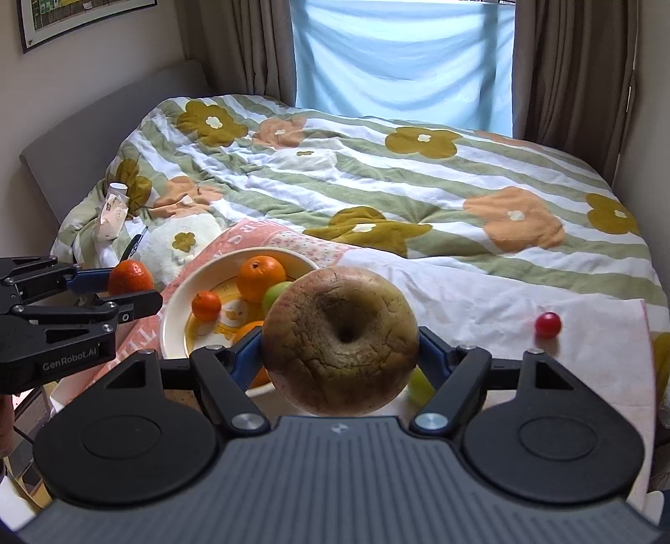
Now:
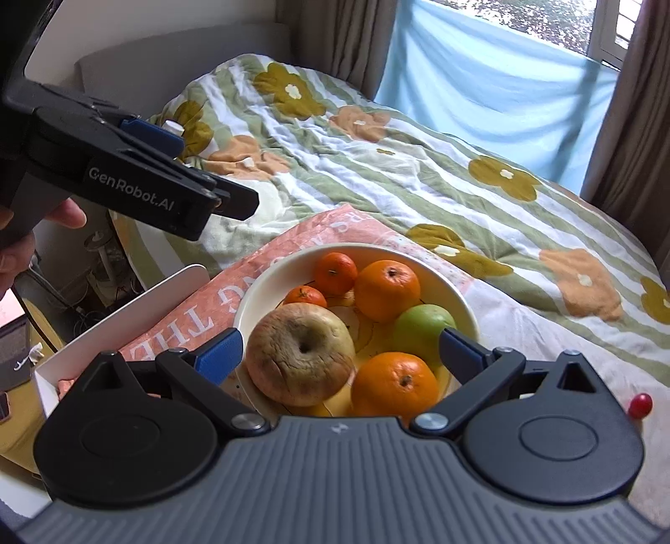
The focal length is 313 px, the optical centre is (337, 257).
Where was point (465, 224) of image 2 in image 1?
[383, 197]
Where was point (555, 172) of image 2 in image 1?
[483, 119]
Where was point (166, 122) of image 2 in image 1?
[111, 185]
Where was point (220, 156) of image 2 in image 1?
[161, 202]
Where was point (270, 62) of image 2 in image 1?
[187, 101]
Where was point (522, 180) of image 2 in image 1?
[439, 139]
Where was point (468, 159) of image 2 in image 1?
[384, 135]
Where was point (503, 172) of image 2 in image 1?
[420, 137]
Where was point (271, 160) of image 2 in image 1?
[205, 192]
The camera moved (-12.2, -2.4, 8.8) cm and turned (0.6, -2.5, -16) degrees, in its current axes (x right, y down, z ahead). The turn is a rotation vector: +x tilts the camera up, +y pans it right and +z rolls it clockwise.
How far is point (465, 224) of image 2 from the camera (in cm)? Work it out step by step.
In image 1: (383, 197)
Lens distortion: too large to triangulate
Depth ≈ 73.5 cm
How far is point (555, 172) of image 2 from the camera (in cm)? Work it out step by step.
In image 1: (483, 119)
Lens distortion: too large to triangulate
Depth ≈ 119.2 cm
